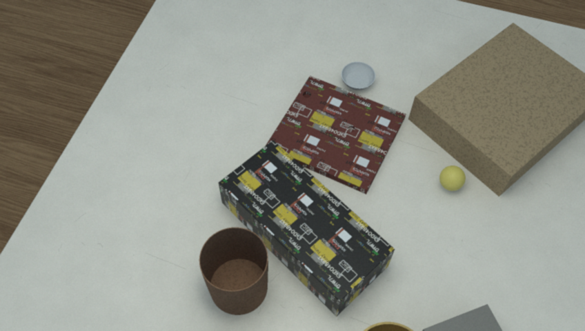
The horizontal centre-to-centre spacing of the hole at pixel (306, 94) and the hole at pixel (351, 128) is 4.0 inches.
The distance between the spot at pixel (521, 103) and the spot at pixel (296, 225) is 16.6 inches.
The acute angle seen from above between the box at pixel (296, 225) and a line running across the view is 46 degrees.
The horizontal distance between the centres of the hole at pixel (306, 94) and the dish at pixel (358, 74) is 3.9 inches.
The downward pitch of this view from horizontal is 59 degrees.
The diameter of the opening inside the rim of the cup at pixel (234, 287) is 3.4 inches.
